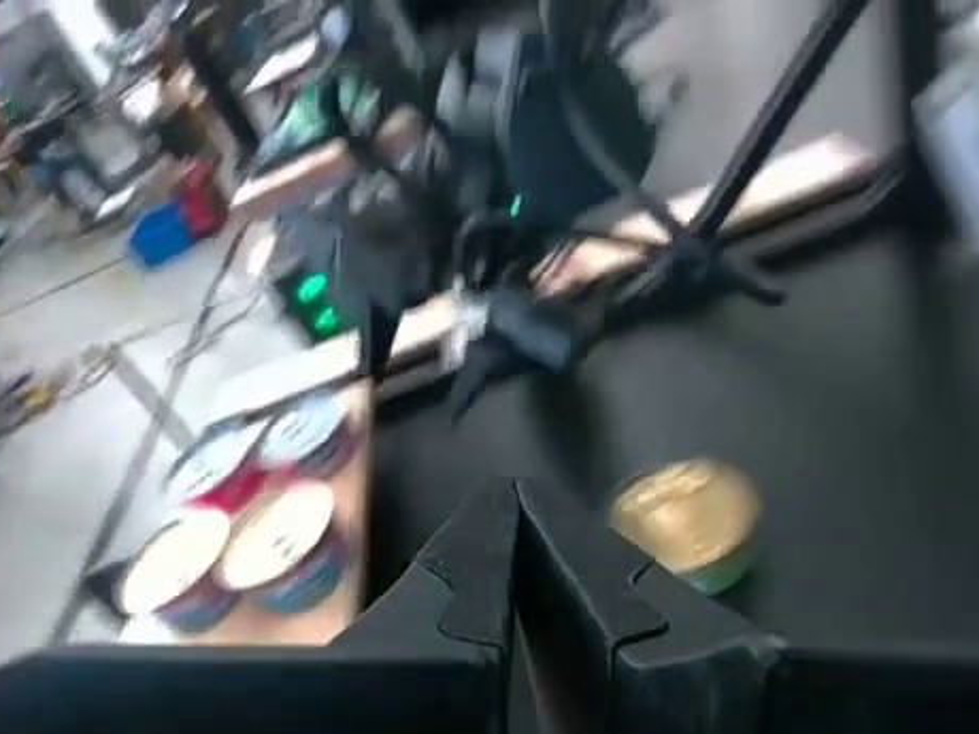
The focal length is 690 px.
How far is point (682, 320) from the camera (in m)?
0.61
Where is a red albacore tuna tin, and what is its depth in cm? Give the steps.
Pixel: (307, 445)
Edges: (270, 470), (345, 417)
Size in pixels = √((345 - 270)² + (470 - 417)²) = 92 px
Real size ≈ 7.6 cm
Distance from the camera = focal length × real size / size in pixels = 690 × 7.6 / 92 = 57.0 cm
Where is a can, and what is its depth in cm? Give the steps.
Pixel: (284, 560)
Edges: (262, 604), (323, 483)
Size in pixels = √((323 - 262)² + (604 - 483)²) = 136 px
Real size ≈ 9.2 cm
Distance from the camera = focal length × real size / size in pixels = 690 × 9.2 / 136 = 46.7 cm
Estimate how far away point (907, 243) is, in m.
0.57
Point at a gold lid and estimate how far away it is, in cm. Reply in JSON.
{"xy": [686, 511], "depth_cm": 41.9}
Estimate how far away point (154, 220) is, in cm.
419.7
